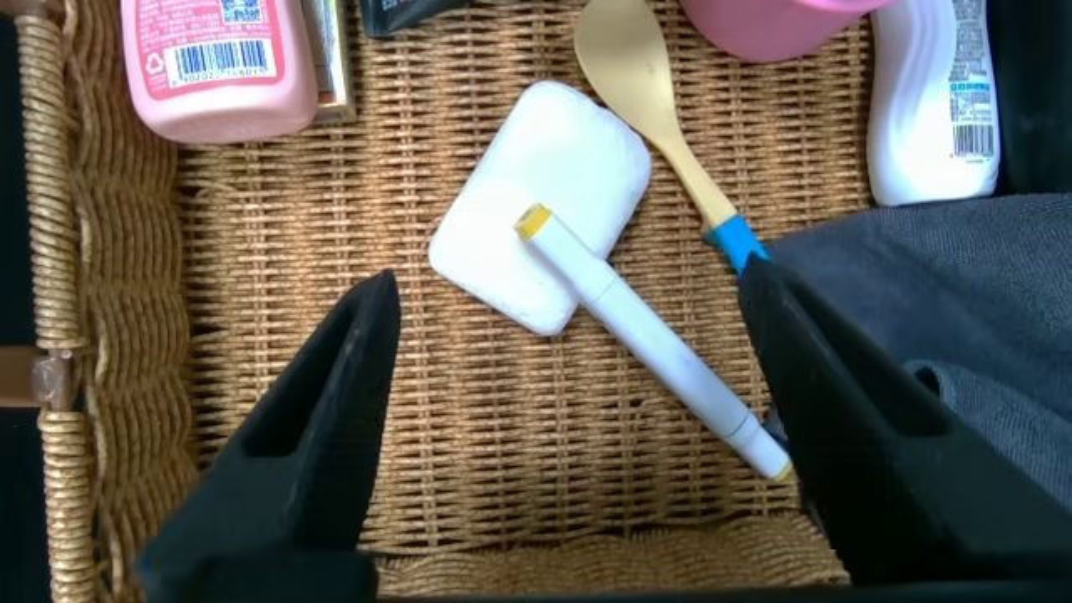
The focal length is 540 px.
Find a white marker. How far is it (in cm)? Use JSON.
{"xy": [652, 342], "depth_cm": 20.0}
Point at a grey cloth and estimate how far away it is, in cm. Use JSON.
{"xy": [938, 319], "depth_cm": 21.5}
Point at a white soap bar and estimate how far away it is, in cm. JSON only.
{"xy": [570, 158], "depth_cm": 19.5}
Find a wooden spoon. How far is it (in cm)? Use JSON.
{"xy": [645, 84], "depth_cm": 22.1}
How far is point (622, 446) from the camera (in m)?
0.23
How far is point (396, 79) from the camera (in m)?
0.22
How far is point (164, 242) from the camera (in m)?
0.20
